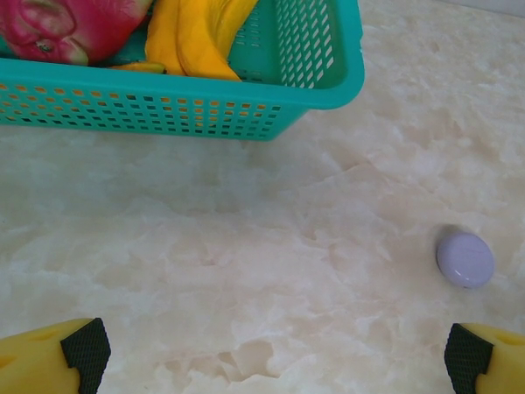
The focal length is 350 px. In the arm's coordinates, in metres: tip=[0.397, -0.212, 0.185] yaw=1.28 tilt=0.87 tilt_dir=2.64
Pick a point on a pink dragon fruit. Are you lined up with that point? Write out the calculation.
Pink dragon fruit: at (74, 26)
Where the gripper would land if lowered vertically: (219, 348)
Gap right in the picture ≈ -0.119 m
Gap up in the picture ≈ 0.201 m
Picture right, in the arm's axes = (cos(yaw), sin(yaw)) = (cos(1.28), sin(1.28)) = (0.287, 0.958)
Picture up, in the arm's axes = (-sin(yaw), cos(yaw)) = (-0.958, 0.287)
Move = gap right × picture right + gap up × picture up = -0.119 × (0.287, 0.958) + 0.201 × (-0.958, 0.287) = (-0.227, -0.056) m
Goal = tip + move = (0.397, -0.212) + (-0.227, -0.056) = (0.170, -0.268) m
Length of the move = √((-0.227)² + (-0.056)²) = 0.234 m
Lined up (within 0.02 m)? 0.234 ≥ 0.02, so no
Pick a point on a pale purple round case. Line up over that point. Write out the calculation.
Pale purple round case: at (465, 259)
Where the gripper would land if lowered vertically: (219, 348)
Gap right in the picture ≈ 0.202 m
Gap up in the picture ≈ 0.072 m
Picture right, in the arm's axes = (cos(yaw), sin(yaw)) = (cos(1.28), sin(1.28)) = (0.287, 0.958)
Picture up, in the arm's axes = (-sin(yaw), cos(yaw)) = (-0.958, 0.287)
Move = gap right × picture right + gap up × picture up = 0.202 × (0.287, 0.958) + 0.072 × (-0.958, 0.287) = (-0.011, 0.214) m
Goal = tip + move = (0.397, -0.212) + (-0.011, 0.214) = (0.386, 0.002) m
Length of the move = √((-0.011)² + 0.214²) = 0.214 m
Lined up to begin with (within 0.02 m)? 0.214 ≥ 0.02, so no
